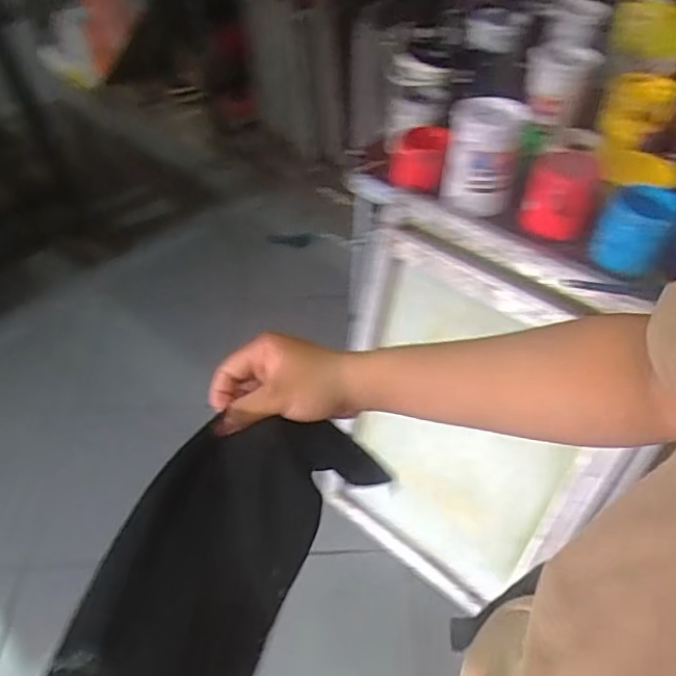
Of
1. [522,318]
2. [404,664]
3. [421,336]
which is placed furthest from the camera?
[404,664]

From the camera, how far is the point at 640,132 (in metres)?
0.945

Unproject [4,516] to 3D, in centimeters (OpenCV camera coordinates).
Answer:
(-82.4, 44.1, 146.2)

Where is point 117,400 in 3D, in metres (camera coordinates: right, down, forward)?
(-0.625, 0.178, 1.672)

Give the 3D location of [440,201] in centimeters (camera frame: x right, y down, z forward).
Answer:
(16.0, -21.4, 92.4)

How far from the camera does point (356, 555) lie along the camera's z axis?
1.255m

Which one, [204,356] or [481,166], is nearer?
[481,166]

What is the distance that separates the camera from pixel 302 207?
2059mm

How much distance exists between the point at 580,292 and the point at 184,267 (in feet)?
5.124

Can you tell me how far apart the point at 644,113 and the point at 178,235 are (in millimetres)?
1499

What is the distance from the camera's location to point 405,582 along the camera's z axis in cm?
120.9

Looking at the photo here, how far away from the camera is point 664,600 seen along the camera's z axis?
0.227 m

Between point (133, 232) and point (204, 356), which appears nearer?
point (204, 356)

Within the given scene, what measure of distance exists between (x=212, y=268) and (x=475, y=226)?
1.348 metres

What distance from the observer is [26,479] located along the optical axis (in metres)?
1.517

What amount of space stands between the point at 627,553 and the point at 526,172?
2.365 ft

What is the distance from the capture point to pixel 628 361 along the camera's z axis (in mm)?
358

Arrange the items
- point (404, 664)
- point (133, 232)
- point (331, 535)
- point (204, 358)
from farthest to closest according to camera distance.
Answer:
point (133, 232)
point (204, 358)
point (331, 535)
point (404, 664)

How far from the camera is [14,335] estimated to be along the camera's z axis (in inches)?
63.27

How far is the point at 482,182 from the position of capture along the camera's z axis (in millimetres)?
891

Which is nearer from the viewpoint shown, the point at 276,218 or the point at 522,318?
the point at 522,318

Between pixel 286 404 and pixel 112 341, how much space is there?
4.771 ft

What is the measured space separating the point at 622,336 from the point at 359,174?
723 millimetres
